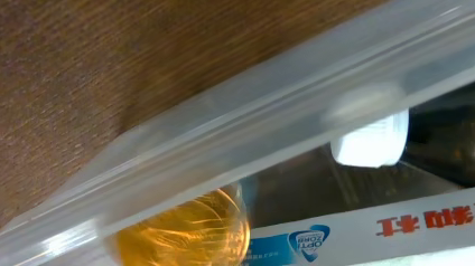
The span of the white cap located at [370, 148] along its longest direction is 26 millimeters.
